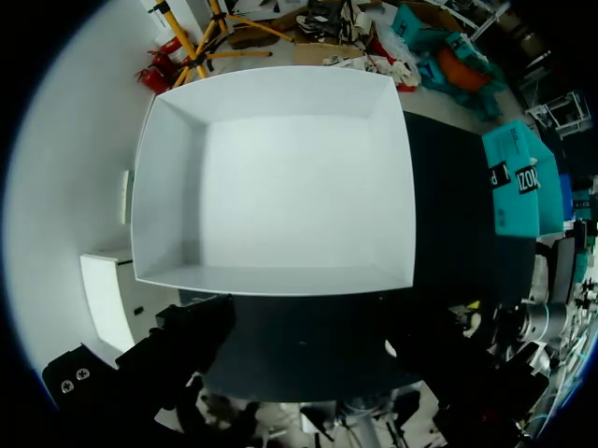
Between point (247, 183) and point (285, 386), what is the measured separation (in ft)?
1.488

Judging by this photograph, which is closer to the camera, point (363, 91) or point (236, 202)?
point (363, 91)

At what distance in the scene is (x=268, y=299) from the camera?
1.139 ft

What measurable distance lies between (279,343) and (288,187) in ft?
1.004

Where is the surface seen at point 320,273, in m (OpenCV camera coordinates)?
(0.026, 0.069, 0.306)

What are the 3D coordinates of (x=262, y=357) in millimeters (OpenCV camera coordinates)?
(-90, 270, 349)

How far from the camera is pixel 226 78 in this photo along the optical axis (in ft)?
0.697

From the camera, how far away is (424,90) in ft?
3.628

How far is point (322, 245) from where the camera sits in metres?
0.345

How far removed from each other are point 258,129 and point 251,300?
327mm

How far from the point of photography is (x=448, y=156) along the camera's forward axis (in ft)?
1.141

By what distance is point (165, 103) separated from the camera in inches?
8.90

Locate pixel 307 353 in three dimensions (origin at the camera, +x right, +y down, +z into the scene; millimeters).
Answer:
(7, 255, 349)

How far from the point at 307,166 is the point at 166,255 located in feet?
0.994

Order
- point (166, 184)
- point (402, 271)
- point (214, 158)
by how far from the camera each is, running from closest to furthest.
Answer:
point (402, 271) → point (166, 184) → point (214, 158)

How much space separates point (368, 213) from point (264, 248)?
197 mm

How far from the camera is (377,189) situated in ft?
1.054

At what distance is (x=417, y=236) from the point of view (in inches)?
13.74

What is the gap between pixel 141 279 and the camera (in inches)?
8.03

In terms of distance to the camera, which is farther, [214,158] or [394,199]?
[214,158]

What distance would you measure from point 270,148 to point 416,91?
1559 millimetres

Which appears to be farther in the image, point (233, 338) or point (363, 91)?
point (233, 338)

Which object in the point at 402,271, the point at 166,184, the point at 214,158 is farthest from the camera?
the point at 214,158
